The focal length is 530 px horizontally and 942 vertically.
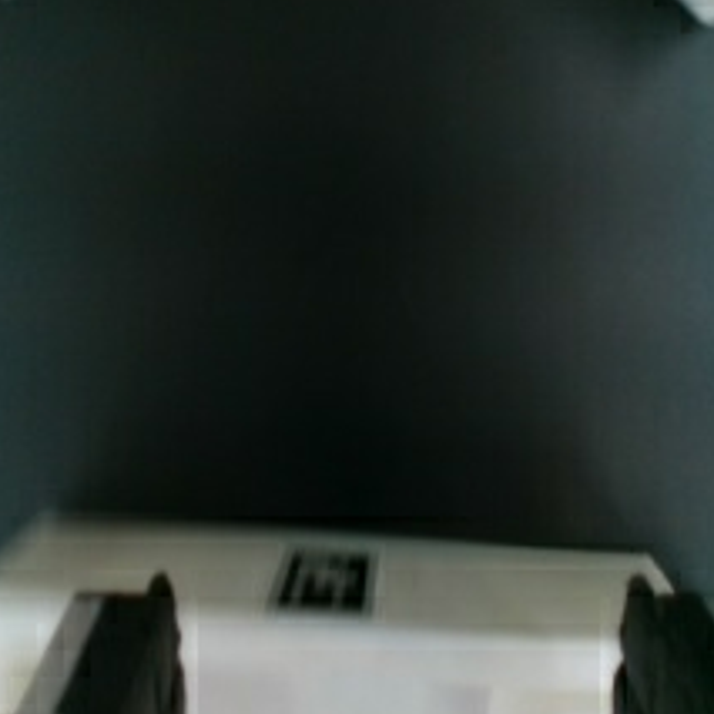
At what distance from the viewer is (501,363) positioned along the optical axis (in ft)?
0.451

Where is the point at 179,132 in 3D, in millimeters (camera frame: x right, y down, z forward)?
(-47, -33, 140)

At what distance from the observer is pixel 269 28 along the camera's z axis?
0.446ft

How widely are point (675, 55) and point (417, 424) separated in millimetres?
81

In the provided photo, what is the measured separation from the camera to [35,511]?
0.496 feet

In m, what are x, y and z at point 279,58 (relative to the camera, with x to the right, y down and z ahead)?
(-0.020, -0.043, 0.136)

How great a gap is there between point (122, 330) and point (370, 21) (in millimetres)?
81

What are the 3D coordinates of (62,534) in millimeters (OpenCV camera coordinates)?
(-81, 27, 147)

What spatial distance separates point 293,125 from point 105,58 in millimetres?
51

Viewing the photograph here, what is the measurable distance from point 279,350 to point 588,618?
0.276 ft

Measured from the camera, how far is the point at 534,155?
0.133 meters

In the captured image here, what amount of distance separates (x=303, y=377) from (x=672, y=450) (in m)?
0.096

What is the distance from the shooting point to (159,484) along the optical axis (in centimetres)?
14.7

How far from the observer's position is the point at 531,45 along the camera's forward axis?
0.430 ft

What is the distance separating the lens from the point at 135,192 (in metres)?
0.142

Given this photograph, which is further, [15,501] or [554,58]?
[15,501]

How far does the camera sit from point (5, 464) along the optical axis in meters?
0.151

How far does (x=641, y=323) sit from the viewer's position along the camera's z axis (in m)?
0.134

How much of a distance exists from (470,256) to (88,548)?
0.106 metres
